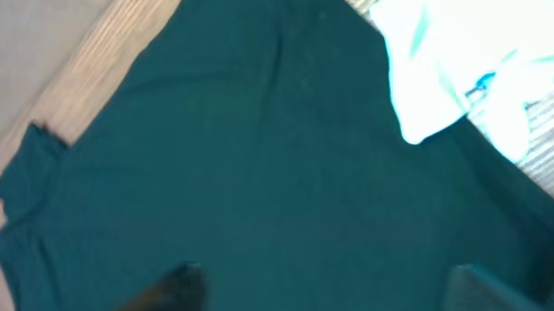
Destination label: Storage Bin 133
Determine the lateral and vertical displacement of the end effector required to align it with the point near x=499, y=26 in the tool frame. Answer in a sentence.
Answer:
Adjust 12.8 cm to the right and 4.1 cm up.
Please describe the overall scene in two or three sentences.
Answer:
A dark green piece of fabric covers most of the view and lies fairly flat, with a few soft wrinkles. A white item with light aqua tints rests at the upper right, and a light tan surface is visible at the upper left. Blurred dark shapes, likely the gripper's fingers, appear along the bottom edge.
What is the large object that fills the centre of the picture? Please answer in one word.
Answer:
Cloth
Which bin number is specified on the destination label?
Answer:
Bin 133
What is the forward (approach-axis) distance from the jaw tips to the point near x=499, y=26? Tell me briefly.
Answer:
21.5 cm ahead.
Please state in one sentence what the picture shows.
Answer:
The picture shows a large dark green cloth spread over a surface, with a pale, crumpled item at the upper right.
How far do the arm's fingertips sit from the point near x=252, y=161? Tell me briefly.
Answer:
About 29.7 cm straight-line.
